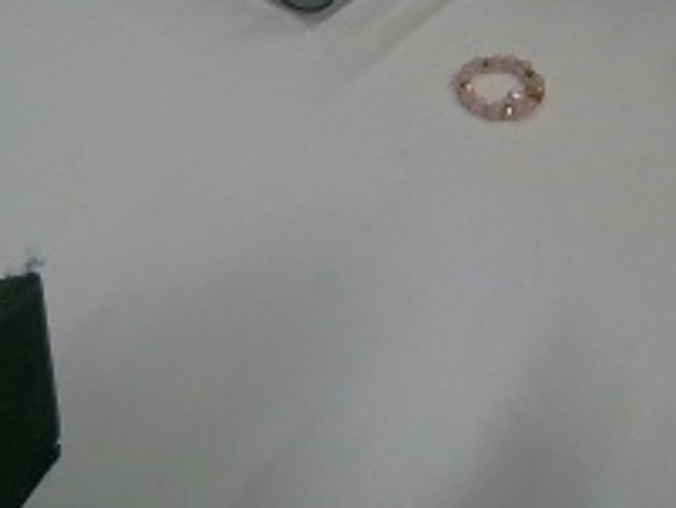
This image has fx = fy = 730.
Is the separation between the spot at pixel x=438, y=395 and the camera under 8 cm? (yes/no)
No.
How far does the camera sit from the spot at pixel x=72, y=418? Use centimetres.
14.3 cm.
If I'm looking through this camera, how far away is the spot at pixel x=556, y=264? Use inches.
7.1 in.
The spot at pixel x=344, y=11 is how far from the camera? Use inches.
9.3 in.
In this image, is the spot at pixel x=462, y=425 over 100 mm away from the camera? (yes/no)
Yes.
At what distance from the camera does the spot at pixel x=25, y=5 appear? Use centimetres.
22.3 cm.
